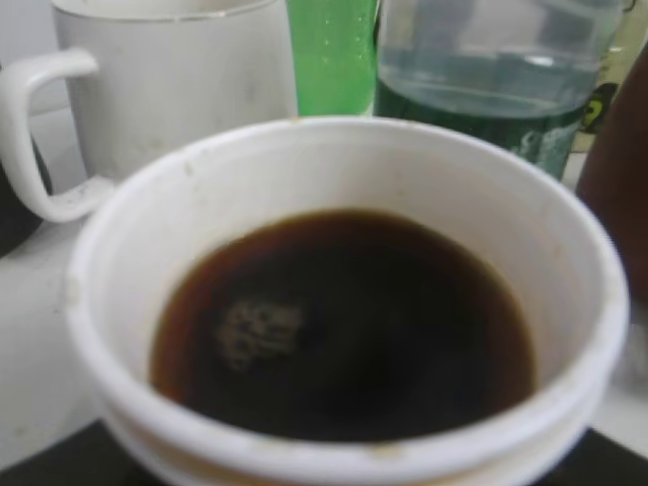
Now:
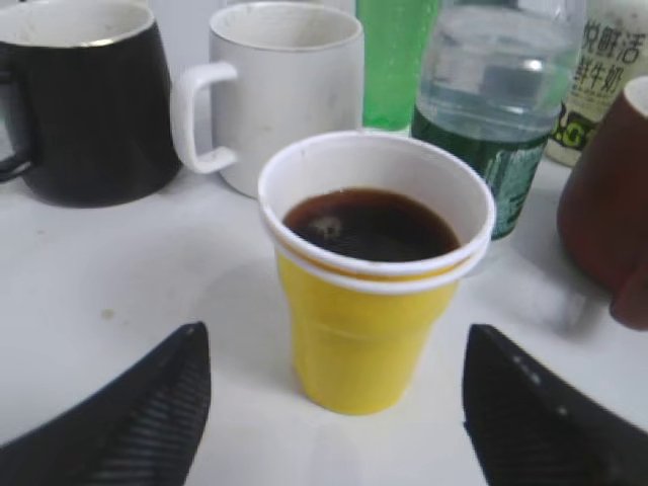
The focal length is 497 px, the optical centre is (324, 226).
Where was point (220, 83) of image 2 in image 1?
[76, 82]
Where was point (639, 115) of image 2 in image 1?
out of view
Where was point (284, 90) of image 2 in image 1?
[174, 81]
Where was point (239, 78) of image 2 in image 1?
[101, 70]
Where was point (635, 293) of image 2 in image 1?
out of view
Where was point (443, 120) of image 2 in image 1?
[431, 96]
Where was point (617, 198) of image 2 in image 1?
out of view
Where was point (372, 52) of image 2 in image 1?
[300, 32]
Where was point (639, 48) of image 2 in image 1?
out of view
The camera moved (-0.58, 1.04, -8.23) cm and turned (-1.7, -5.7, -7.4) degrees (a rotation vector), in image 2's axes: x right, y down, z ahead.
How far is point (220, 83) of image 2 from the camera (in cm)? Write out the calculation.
In image 1: (76, 82)
Lens distortion: small
With the camera's turn undone = (76, 82) rotated by (1.7, 5.7, 7.4) degrees = (153, 45)
Parallax in x = 153 − 220 = -67 px
Pixels from centre = 153 − 324 = -171 px
Depth = (focal length × move right − pixels from centre × move ahead) ÷ parallax = (497 × (-0.58) − (-171) × (-8.23)) ÷ (-67) = (-288.26 − 1407.33) ÷ (-67) = -1695.59 ÷ (-67) = 25.3 cm
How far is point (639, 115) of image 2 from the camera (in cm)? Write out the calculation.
In image 1: out of view, so can't triangulate
Depth by eye ≈ 20.8 cm
